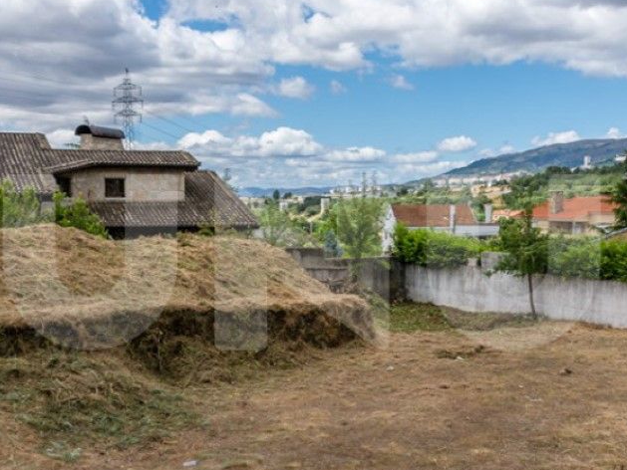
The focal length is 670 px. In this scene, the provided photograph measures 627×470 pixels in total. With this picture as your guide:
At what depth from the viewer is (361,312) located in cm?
1030

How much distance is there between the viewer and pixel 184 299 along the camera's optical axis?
8446mm

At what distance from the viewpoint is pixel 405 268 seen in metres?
16.8

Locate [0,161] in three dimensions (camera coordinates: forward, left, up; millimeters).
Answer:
(22221, 10430, 2429)

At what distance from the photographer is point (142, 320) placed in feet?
25.5

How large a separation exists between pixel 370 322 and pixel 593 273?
4.92m

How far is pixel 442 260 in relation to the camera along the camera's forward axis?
619 inches

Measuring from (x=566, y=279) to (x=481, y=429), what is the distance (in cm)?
792

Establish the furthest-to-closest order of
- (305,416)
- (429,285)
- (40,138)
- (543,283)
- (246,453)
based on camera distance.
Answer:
(40,138) → (429,285) → (543,283) → (305,416) → (246,453)

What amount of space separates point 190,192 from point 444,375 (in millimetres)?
15978

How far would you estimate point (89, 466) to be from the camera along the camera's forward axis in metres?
5.05

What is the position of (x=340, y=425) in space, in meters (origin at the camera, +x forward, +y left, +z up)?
(6.22, -0.25, -1.80)

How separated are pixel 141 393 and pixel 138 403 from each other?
0.19 m

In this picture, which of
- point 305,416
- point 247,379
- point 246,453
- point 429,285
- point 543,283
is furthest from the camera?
point 429,285

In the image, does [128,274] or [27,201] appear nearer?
[128,274]

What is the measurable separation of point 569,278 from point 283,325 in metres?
6.75

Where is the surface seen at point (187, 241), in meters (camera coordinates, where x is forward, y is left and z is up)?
(10.69, 2.01, -0.11)

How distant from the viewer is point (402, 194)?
2356cm

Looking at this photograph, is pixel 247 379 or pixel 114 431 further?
pixel 247 379

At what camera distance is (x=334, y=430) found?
6061 millimetres

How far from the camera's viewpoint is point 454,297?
15552mm

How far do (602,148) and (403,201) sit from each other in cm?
2607

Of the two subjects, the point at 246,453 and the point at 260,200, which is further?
the point at 260,200
